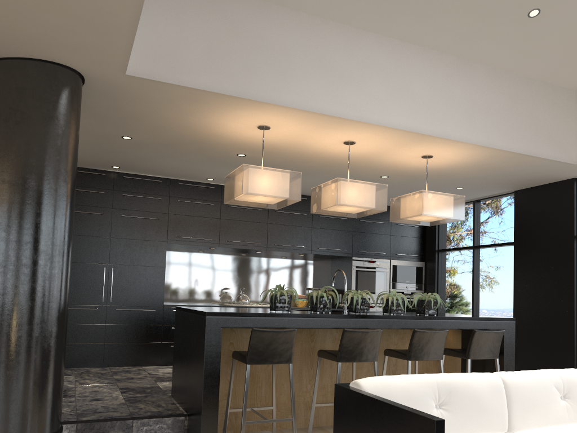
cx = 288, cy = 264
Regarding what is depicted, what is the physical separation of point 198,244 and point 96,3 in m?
4.32

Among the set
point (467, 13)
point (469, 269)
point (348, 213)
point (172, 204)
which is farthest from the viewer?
point (469, 269)

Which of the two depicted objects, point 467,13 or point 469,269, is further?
point 469,269

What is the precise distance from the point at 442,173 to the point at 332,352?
9.61ft

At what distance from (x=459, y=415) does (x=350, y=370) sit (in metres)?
2.14

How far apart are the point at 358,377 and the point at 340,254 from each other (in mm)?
3139

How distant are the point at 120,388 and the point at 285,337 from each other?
214cm

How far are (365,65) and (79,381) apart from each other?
4264 millimetres

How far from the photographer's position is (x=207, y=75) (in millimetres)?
3777

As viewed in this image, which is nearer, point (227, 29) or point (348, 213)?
point (227, 29)

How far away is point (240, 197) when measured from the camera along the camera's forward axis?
4.47 m

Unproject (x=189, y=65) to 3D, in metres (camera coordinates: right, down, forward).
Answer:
(-0.74, -1.48, 3.72)

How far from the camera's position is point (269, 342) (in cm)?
377

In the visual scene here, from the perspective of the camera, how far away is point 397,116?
14.7ft

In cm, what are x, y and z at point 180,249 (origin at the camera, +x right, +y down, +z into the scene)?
(-161, -22, 741)

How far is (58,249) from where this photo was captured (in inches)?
133

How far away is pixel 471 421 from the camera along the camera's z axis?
273 cm

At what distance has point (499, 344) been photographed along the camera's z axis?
473 centimetres

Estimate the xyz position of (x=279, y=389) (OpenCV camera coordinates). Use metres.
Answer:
(-0.08, 1.13, 4.50)

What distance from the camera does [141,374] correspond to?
5886mm

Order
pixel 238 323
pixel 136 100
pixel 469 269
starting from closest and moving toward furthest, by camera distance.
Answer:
pixel 238 323 < pixel 136 100 < pixel 469 269

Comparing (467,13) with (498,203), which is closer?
(467,13)

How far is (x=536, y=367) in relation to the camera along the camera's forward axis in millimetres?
6279
